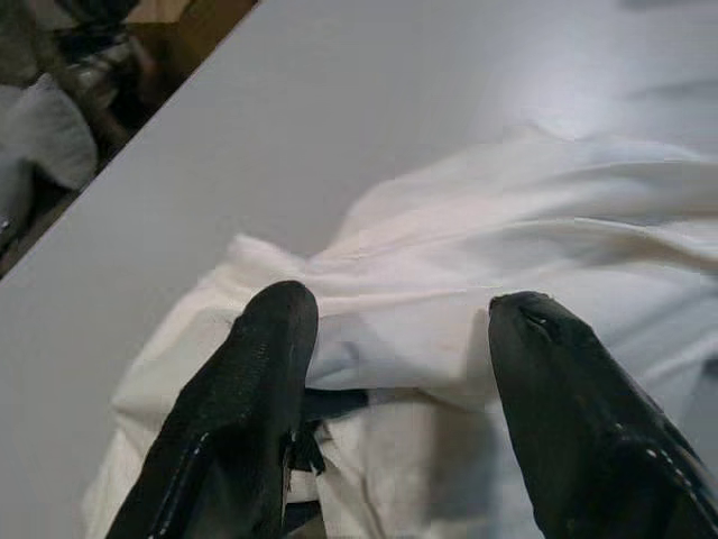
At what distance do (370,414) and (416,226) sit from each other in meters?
0.08

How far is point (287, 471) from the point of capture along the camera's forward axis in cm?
7.6

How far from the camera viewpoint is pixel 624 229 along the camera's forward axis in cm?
12.9

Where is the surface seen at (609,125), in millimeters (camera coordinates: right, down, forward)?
(136, -80, 239)

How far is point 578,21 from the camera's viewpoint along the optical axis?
11.38 inches

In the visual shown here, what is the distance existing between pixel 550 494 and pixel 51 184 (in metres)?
1.09

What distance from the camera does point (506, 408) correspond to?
3.55 inches

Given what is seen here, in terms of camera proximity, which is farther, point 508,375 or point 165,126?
point 165,126

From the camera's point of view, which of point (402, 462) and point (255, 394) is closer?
point (255, 394)

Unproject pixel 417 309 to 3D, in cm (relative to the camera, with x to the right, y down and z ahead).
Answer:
(1.5, 0.9, 11.6)

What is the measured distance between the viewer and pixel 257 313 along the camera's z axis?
0.271 ft

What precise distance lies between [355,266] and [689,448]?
0.338 ft

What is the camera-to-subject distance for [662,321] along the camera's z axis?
120 mm

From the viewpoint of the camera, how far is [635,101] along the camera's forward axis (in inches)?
9.46

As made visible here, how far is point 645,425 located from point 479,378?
4.5 centimetres

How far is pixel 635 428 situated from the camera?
6.0 cm

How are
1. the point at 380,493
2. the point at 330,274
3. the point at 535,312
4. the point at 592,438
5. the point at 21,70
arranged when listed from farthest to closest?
the point at 21,70 > the point at 330,274 > the point at 380,493 > the point at 535,312 > the point at 592,438

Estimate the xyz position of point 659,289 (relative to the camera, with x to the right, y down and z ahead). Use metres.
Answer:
(0.082, 0.004, 0.121)

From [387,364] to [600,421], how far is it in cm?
5.4

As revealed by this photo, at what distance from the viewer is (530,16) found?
31.1 cm

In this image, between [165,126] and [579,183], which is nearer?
[579,183]

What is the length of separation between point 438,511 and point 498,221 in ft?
0.29

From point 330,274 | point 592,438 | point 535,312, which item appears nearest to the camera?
point 592,438
